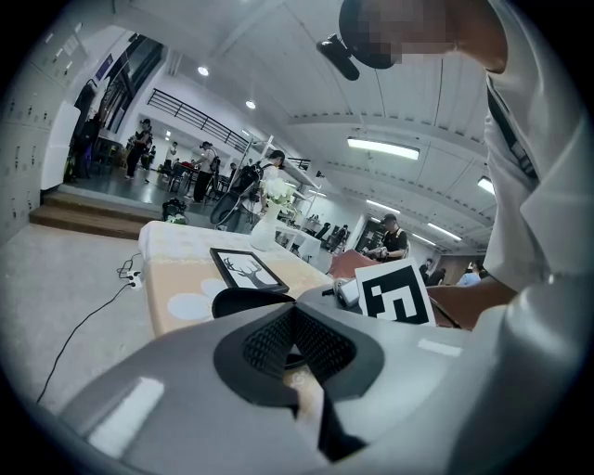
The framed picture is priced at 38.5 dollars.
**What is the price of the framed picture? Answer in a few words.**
38.5 dollars

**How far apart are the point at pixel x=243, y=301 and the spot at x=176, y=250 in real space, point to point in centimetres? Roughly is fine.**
22

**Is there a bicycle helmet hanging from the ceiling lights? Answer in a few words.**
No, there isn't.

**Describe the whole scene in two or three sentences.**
A wide fisheye view shows a large, bright indoor hall with strip lights on a white ceiling and several people in the background. In the foreground, a gripper faces a covered table holding a framed picture and white flowers in a vase. A person in a light-coloured top leans in at the right, near a black-and-white square marker.

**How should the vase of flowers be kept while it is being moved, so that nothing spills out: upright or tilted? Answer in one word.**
Upright

